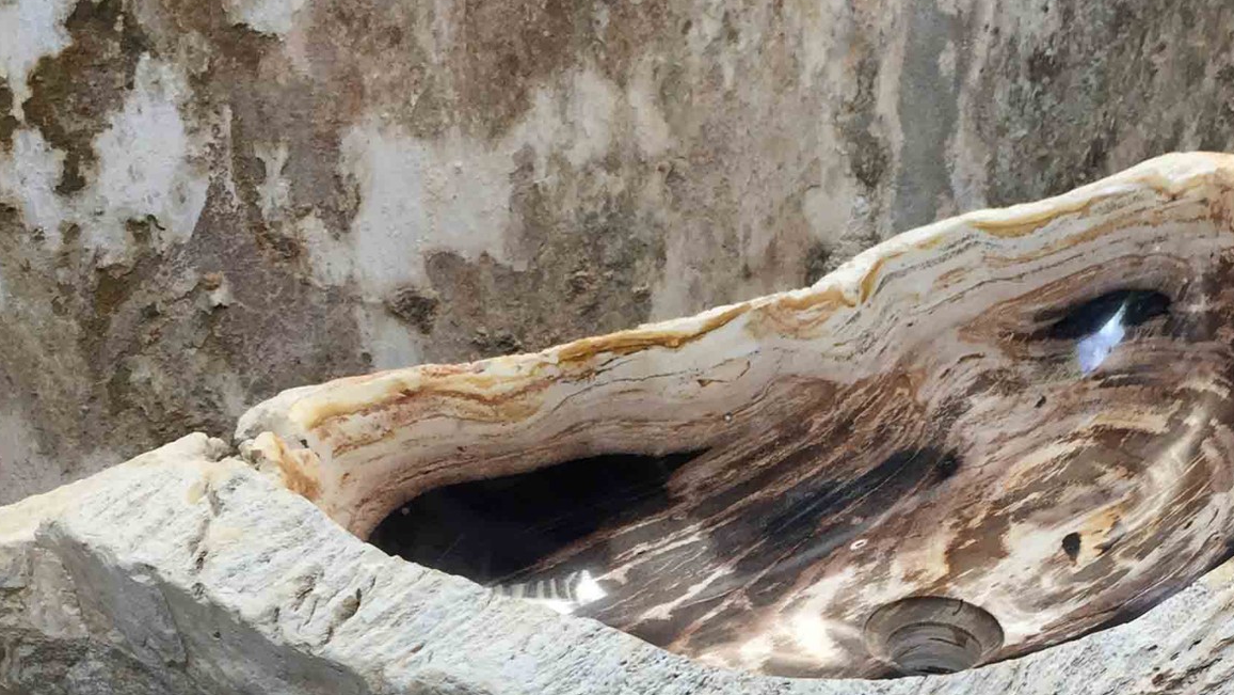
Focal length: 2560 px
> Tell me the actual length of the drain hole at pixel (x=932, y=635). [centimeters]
Approximately 4.7 cm
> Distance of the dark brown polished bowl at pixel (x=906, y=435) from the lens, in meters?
Approximately 0.898 m
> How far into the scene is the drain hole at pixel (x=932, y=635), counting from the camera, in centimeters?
Approximately 87.0 cm
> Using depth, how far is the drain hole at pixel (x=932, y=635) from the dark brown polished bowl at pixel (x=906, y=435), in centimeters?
Approximately 7.7 cm
